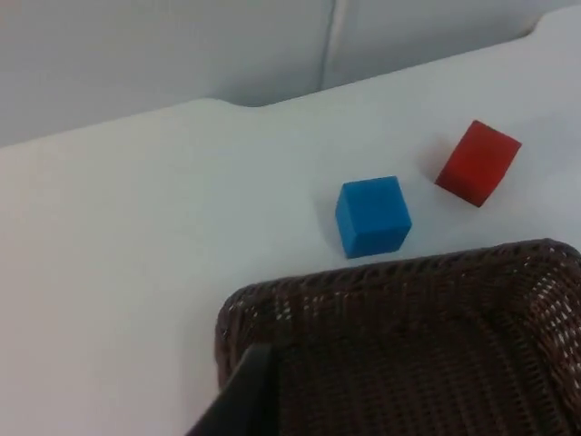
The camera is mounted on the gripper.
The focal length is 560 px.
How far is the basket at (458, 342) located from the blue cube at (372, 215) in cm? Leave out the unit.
12.2
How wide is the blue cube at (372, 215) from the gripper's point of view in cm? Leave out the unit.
6.4
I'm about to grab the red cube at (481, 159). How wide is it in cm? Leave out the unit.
4.7
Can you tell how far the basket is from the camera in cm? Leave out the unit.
44.7
